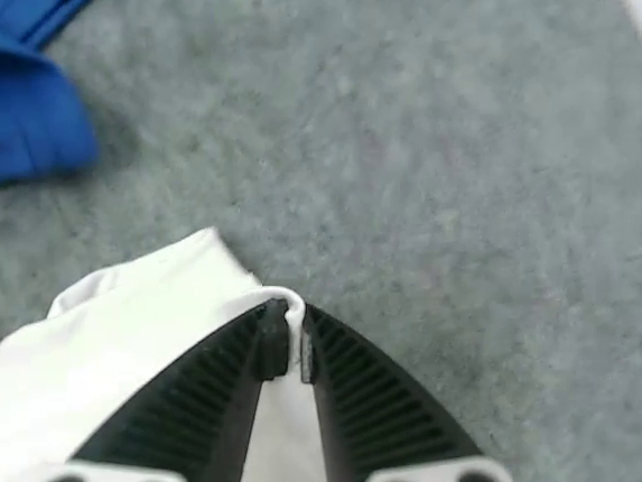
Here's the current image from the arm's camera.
Q1. Which is nearer in depth, the surface at (220, 414) or the white shirt at (126, 350)?
A1. the surface at (220, 414)

Q2. The surface at (335, 342) is how far from the camera?
A2. 11.5 cm

Q3. Work out how far the surface at (34, 324) is from the camera's viewpoint.
A3. 14.3 cm

Q4. How far off is the surface at (72, 219) from the white shirt at (126, 350)?
A4. 4.5 cm

Q5. Under 25 cm from the camera, the surface at (72, 219)? True or false?
A5. true

Q6. How far away does the surface at (613, 148) sit from the point where this was shot?
A6. 23.3 cm

